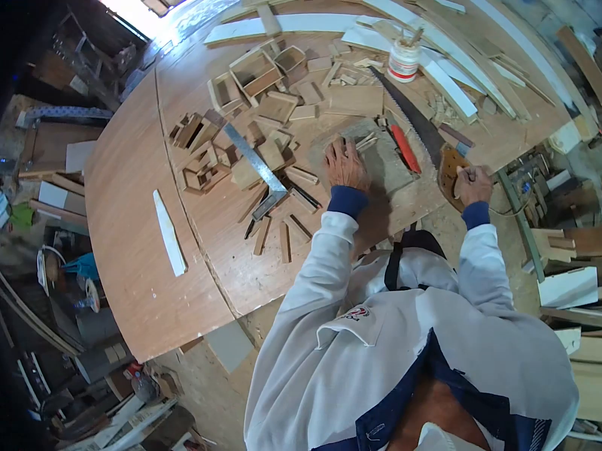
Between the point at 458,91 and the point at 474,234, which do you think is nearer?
the point at 474,234

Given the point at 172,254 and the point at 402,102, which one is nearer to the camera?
the point at 402,102

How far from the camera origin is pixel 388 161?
1.555 feet

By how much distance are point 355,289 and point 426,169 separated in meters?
0.34

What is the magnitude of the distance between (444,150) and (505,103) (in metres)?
0.28

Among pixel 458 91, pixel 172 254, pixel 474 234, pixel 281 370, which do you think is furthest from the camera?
pixel 172 254

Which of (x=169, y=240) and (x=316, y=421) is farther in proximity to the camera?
(x=169, y=240)

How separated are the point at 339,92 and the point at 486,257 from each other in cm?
53.3

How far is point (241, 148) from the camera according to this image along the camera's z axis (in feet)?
1.86

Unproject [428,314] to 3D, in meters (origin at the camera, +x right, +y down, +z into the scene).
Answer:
(0.155, 0.112, 0.240)

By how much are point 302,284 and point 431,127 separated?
48.7 centimetres

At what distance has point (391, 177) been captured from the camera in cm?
47.2

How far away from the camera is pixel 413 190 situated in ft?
1.65

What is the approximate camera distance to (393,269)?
0.40 metres

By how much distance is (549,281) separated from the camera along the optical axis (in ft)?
2.79

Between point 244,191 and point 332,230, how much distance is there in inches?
11.80

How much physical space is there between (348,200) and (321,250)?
12.2 cm

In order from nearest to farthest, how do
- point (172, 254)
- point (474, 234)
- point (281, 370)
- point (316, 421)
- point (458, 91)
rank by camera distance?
point (316, 421) < point (281, 370) < point (474, 234) < point (458, 91) < point (172, 254)

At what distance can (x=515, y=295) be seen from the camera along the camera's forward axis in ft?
3.35

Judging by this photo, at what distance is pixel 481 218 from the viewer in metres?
0.37

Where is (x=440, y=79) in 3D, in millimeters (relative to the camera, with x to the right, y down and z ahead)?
(349, -399, 441)

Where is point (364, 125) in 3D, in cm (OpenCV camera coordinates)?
(14.3, -23.9, 49.6)

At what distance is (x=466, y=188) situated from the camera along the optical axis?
378 mm
